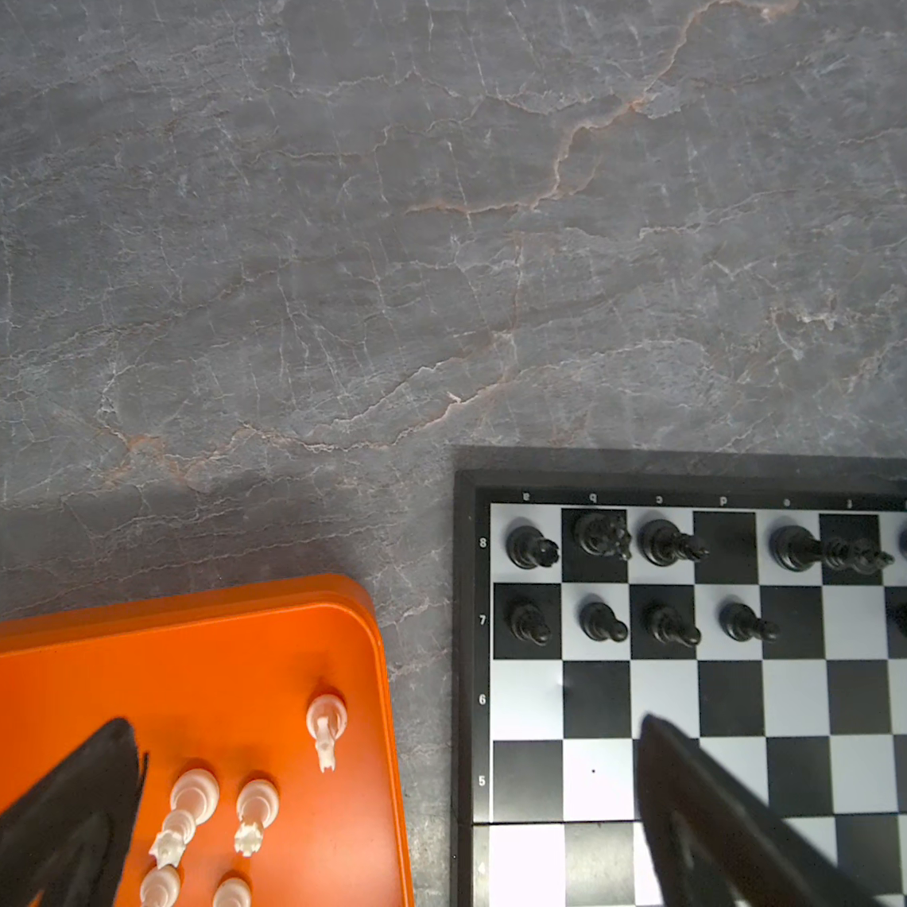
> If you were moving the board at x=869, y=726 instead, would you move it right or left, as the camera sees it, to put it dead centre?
left
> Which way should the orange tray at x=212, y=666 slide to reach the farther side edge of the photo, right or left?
right
